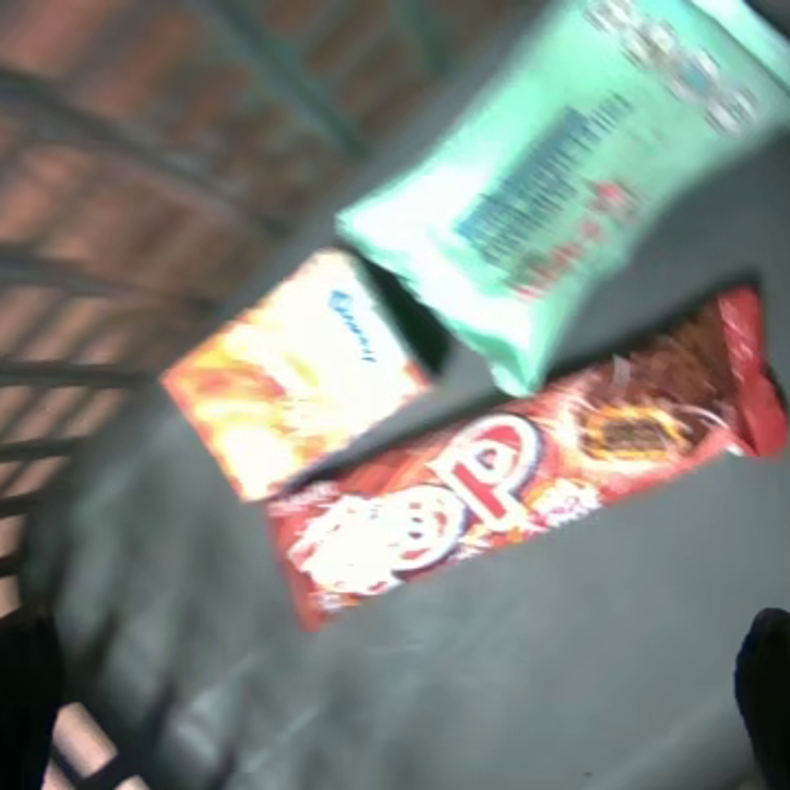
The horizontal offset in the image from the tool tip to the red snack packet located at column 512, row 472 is 3.8 cm right.
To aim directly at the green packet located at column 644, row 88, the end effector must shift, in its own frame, up.
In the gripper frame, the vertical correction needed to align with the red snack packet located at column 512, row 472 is 5.0 cm down.
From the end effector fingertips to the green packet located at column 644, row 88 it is 17.4 cm.
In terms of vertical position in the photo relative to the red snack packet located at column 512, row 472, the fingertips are further down.
